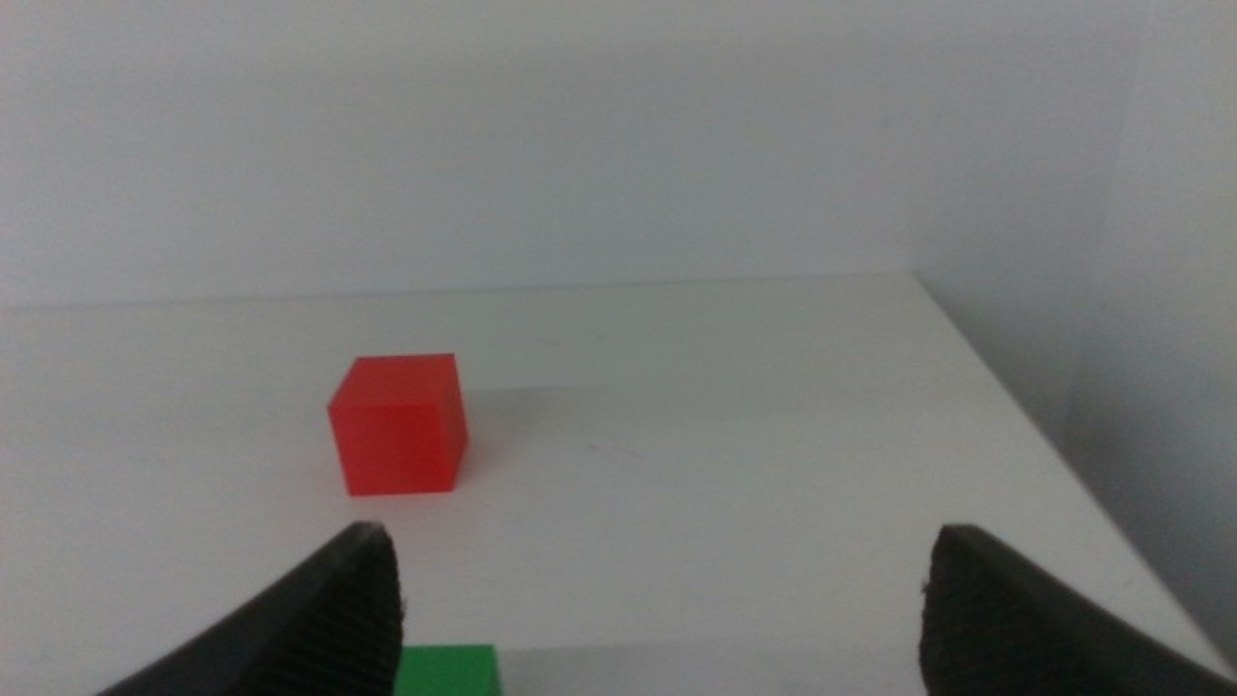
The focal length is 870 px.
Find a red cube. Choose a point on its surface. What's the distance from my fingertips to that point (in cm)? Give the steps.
Where the fingertips would meet: at (667, 579), depth ≈ 11.9 cm
Red cube: at (397, 420), depth ≈ 41.1 cm
Ahead = object depth − fingertip depth = 41.1 − 11.9 = 29.2 cm
Right of the fingertips ≈ -11.1 cm
Down from the fingertips ≈ 0.3 cm
Distance = √(ahead² + right² + down²) = √(29.2² + (-11.1)² + 0.3²) = 31.2 cm
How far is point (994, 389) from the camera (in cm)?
50.5
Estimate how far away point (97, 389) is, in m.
0.523
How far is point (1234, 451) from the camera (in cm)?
50.9
